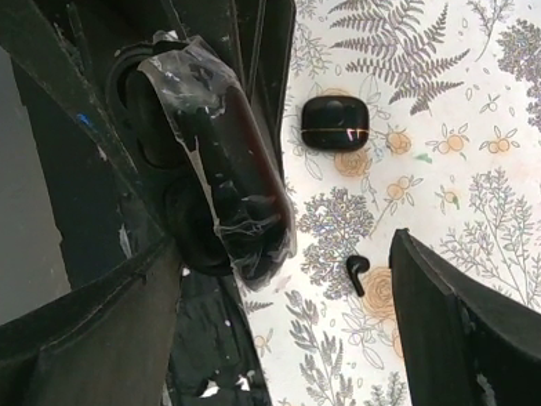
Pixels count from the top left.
Is point 273,134 in front of the taped case at 229,178, as seen from the camera? Write 1 for yes and 0 for no.
0

Tell me how far it is between the taped case at 229,178 and point 434,246. Use a full sentence.
The 3D distance between the taped case at 229,178 and point 434,246 comes to 0.320 metres.

How far is point 15,358 from point 273,134? Use a full sentence.
The distance from point 15,358 to point 273,134 is 0.115 metres.

Point 434,246 and point 15,358: which one is nearer to the camera? Use a full sentence.
When point 434,246 and point 15,358 are compared by distance to the camera, the closer is point 15,358.

